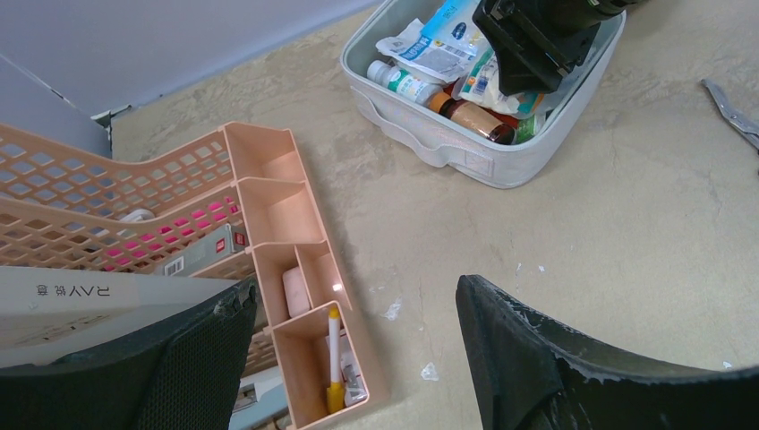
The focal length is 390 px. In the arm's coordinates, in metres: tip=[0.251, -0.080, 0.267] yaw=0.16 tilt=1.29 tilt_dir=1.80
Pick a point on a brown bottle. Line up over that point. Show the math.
Brown bottle: pixel (459, 111)
Spot straight below the gripper: (432, 357)
Offset right in the picture: about 0.047 m
Offset up in the picture: about 0.248 m
Picture right, in the arm's axes = (cos(yaw), sin(yaw)) = (cos(0.16), sin(0.16)) = (0.987, 0.159)
Picture up, in the arm's axes = (-sin(yaw), cos(yaw)) = (-0.159, 0.987)
Move = offset right * picture right + offset up * picture up = 0.047 * (0.987, 0.159) + 0.248 * (-0.159, 0.987) = (0.007, 0.252) m
Goal = tip + move = (0.251, -0.080) + (0.007, 0.252) = (0.258, 0.172) m
Length of the move = sqrt(0.007^2 + 0.252^2) = 0.252 m
Lined up before moving (within 0.02 m)? 0.252 >= 0.02, so no
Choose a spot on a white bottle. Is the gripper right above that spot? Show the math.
White bottle: pixel (394, 78)
Spot straight below the gripper: (432, 357)
Offset right in the picture: about -0.025 m
Offset up in the picture: about 0.310 m
Picture right, in the arm's axes = (cos(yaw), sin(yaw)) = (cos(0.16), sin(0.16)) = (0.987, 0.159)
Picture up, in the arm's axes = (-sin(yaw), cos(yaw)) = (-0.159, 0.987)
Move = offset right * picture right + offset up * picture up = -0.025 * (0.987, 0.159) + 0.310 * (-0.159, 0.987) = (-0.074, 0.302) m
Goal = tip + move = (0.251, -0.080) + (-0.074, 0.302) = (0.177, 0.222) m
Length of the move = sqrt((-0.074)^2 + 0.302^2) = 0.311 m
Lined up (within 0.02 m)? 0.311 >= 0.02, so no
